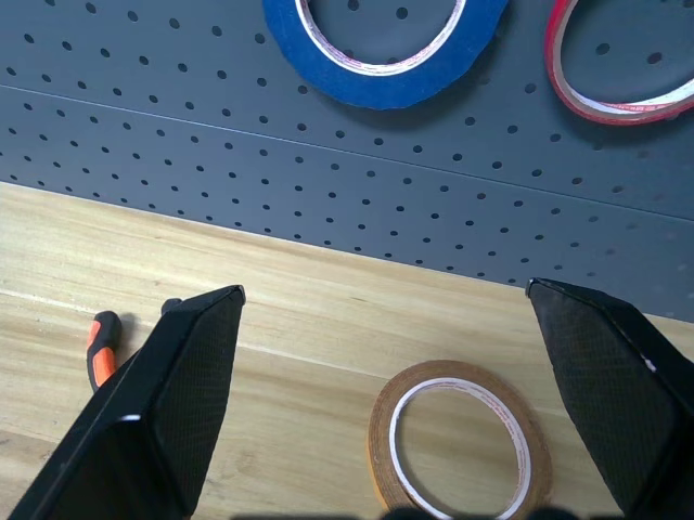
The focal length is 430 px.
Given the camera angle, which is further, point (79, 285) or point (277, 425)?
point (79, 285)

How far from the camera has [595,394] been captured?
0.078 metres

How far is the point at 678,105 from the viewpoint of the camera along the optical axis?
0.199 meters

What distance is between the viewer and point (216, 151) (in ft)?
0.948

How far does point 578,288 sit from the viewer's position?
0.092 meters

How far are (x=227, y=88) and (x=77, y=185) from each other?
0.176 m

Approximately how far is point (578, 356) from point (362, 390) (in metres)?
0.195

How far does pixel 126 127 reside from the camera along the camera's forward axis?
288mm

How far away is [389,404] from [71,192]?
0.303 meters

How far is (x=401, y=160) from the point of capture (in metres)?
0.266

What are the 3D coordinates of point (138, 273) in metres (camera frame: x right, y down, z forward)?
(-0.147, 0.009, 0.310)

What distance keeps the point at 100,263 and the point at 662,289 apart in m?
0.403

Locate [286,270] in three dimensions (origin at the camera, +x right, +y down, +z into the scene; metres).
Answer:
(-0.041, 0.007, 0.323)

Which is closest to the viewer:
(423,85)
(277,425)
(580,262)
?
(423,85)

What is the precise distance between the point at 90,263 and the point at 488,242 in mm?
287

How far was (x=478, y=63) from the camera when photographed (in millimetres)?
212

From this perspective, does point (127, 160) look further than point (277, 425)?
Yes

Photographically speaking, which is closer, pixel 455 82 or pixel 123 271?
pixel 455 82

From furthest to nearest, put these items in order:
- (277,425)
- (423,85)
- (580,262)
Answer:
(580,262) → (277,425) → (423,85)

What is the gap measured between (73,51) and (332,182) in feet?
0.569

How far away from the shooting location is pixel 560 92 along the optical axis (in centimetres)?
20.6

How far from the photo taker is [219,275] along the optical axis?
315mm

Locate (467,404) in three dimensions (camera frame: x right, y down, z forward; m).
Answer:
(0.077, 0.088, 0.263)
